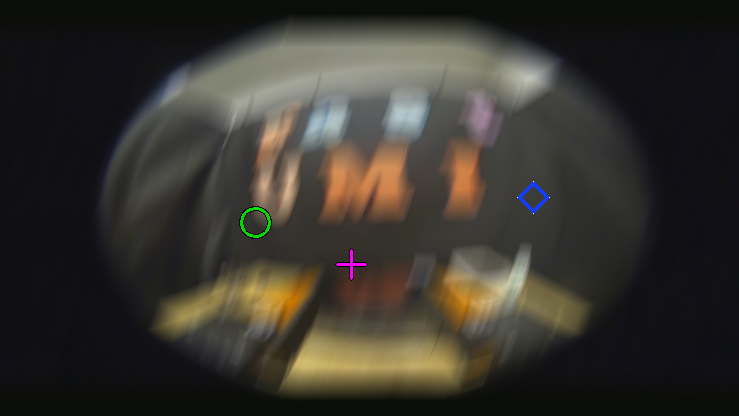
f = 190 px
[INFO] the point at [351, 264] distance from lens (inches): 33.1
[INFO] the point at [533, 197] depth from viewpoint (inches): 27.6
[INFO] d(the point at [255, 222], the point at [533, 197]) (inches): 59.0
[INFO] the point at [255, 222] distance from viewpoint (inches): 35.6
